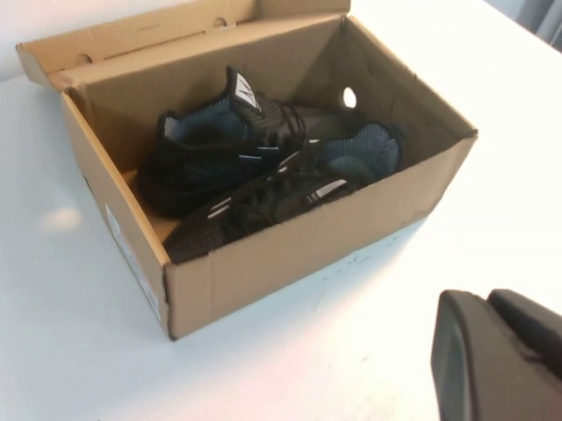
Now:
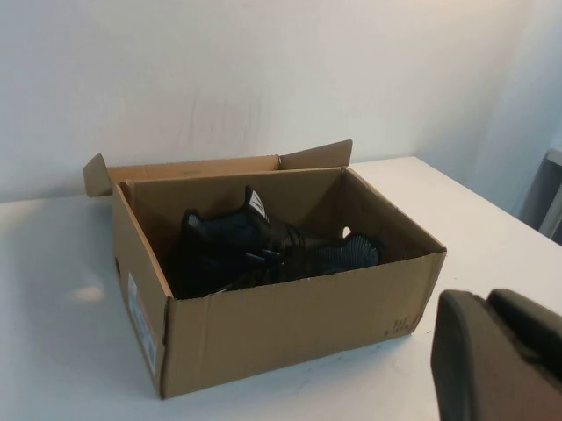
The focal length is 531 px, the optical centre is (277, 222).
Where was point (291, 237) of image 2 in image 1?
[288, 122]
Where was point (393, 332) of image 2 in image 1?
[411, 221]
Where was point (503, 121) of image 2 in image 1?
out of view
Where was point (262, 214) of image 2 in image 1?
[253, 103]
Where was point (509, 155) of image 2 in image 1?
out of view
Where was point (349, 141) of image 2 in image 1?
out of view
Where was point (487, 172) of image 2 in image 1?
out of view
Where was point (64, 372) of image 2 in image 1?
[58, 324]
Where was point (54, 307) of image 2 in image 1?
[26, 242]
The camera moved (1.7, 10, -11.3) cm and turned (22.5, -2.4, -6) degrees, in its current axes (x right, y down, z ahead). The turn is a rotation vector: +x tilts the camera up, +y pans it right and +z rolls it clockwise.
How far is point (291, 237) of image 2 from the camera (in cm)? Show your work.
Match in image 1: (288, 122)
Lens distortion: small
Corrected for the turn = (288, 122) rotated by (-22.5, 2.4, 6) degrees = (310, 336)
Shift in y = 336 - 237 = 99 px
Pixels from centre = 336 - 222 = 114 px
Depth = (focal length · move down - pixels from centre · move ahead) / shift = (531 · 10 - 114 · (-11.3)) / 99 = (5310 - (-1288.2)) / 99 = 6598.2 / 99 = 66.6 cm
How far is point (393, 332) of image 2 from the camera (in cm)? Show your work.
Match in image 1: (411, 221)
Lens distortion: small
Corrected for the turn = (411, 221) rotated by (-22.5, 2.4, 6) degrees = (436, 459)
Shift in y = 459 - 332 = 127 px
Pixels from centre = 459 - 222 = 237 px
Depth = (focal length · move down - pixels from centre · move ahead) / shift = (531 · 10 - 237 · (-11.3)) / 127 = (5310 - (-2678.1)) / 127 = 7988.1 / 127 = 62.9 cm
